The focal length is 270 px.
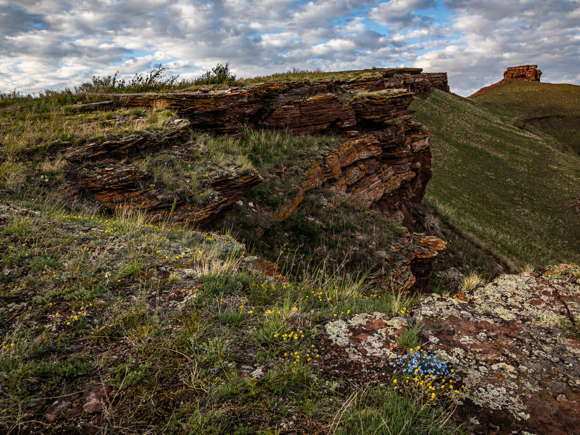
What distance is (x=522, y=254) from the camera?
19.6 meters

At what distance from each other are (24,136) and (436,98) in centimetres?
5546

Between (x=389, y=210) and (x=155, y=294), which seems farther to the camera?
(x=389, y=210)

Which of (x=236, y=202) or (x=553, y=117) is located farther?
(x=553, y=117)

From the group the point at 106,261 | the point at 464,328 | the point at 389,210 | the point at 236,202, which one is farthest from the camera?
the point at 389,210

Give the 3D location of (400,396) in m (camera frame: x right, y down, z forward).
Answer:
(0.90, 1.45, 2.17)

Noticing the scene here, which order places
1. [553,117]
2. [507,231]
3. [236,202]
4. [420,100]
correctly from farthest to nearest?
1. [553,117]
2. [420,100]
3. [507,231]
4. [236,202]

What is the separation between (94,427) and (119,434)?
0.21 meters

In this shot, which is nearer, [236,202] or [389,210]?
[236,202]

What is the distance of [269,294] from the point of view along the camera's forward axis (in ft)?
12.3

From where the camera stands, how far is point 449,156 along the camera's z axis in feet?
112

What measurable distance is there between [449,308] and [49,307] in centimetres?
456

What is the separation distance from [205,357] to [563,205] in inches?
1588

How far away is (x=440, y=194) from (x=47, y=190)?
2933 cm

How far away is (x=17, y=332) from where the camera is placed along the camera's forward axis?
2.50 meters

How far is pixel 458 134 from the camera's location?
1565 inches

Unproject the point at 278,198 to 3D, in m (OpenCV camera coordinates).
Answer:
(-0.39, -0.69, 9.64)

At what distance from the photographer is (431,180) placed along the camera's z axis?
95.7ft

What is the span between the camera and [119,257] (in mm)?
4047

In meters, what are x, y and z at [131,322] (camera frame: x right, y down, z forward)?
(-1.64, 1.09, 2.83)

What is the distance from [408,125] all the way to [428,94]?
3871cm

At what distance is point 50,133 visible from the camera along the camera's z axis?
738cm

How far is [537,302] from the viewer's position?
3.28m
